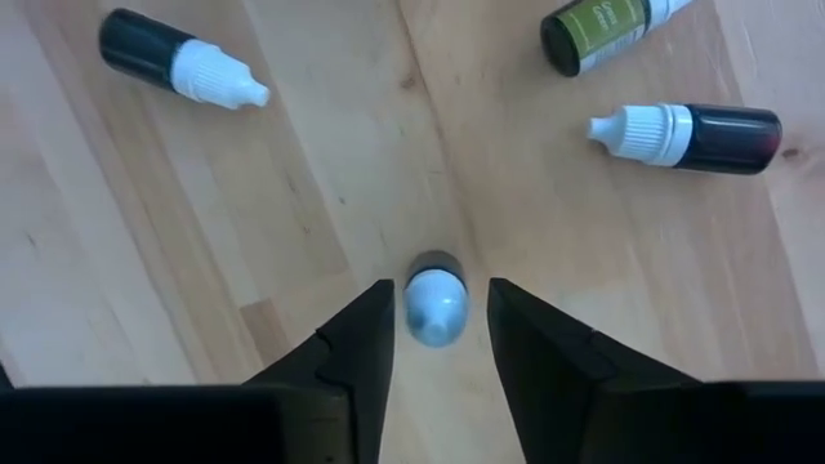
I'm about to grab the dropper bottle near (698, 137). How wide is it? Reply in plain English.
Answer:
For the dropper bottle near (698, 137), the width is 18 millimetres.
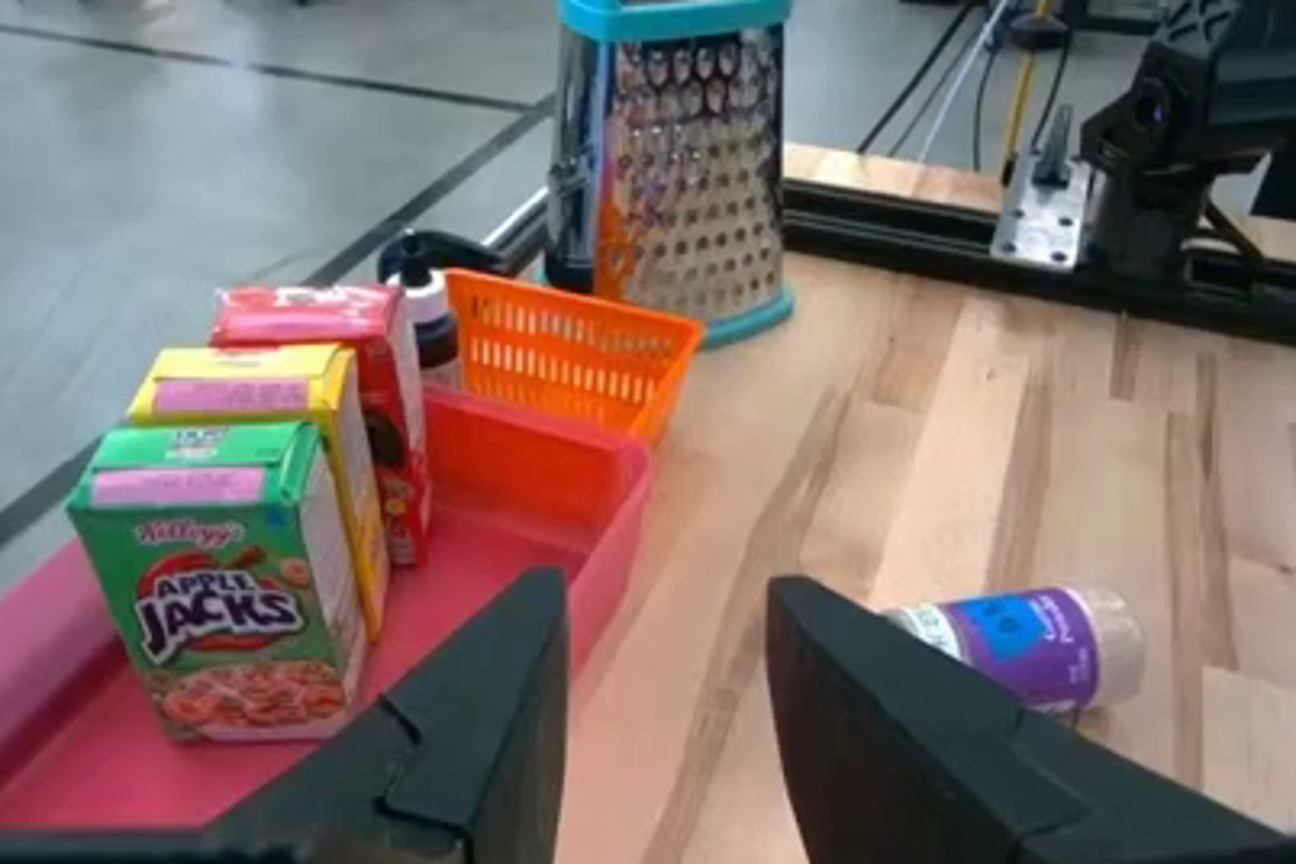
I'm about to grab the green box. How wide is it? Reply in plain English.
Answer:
For the green box, the width is 82 millimetres.
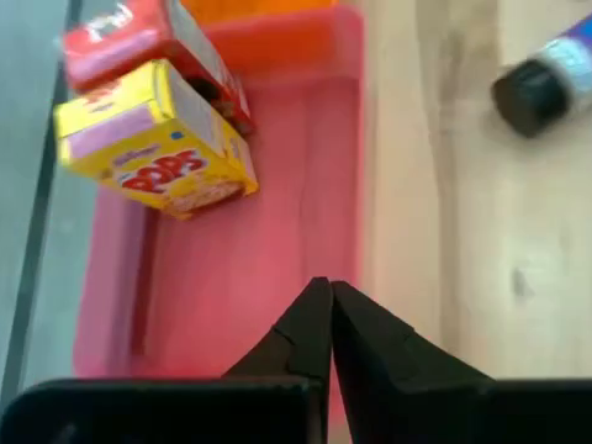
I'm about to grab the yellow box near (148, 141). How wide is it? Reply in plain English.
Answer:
For the yellow box near (148, 141), the width is 89 millimetres.
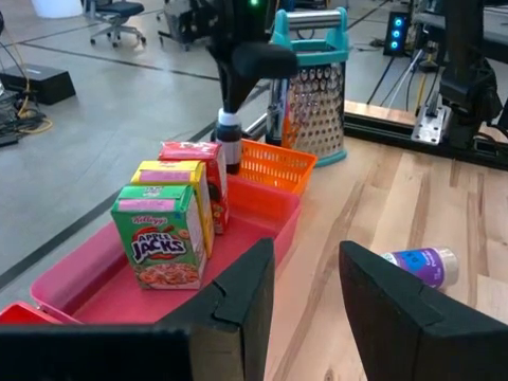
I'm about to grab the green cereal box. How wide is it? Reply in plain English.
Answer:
For the green cereal box, the width is 81 millimetres.
